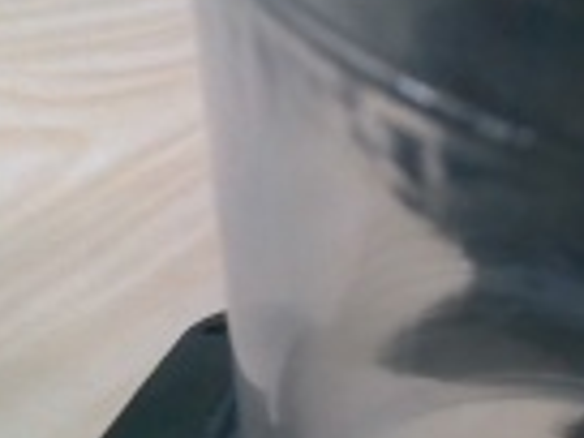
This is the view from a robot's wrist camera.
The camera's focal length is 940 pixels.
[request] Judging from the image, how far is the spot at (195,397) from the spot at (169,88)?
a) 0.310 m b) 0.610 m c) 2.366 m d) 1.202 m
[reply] a
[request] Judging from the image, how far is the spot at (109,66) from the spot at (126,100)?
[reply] 0.015 m
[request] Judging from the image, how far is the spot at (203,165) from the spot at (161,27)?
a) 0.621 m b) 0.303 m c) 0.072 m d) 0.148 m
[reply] c
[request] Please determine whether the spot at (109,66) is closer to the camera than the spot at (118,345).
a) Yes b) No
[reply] b
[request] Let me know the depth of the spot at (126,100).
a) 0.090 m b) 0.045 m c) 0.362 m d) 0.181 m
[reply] c
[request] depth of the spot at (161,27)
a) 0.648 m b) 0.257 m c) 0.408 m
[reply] c
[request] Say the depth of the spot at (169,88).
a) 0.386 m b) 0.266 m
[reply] a
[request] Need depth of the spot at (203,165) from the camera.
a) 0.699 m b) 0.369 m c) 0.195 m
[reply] b
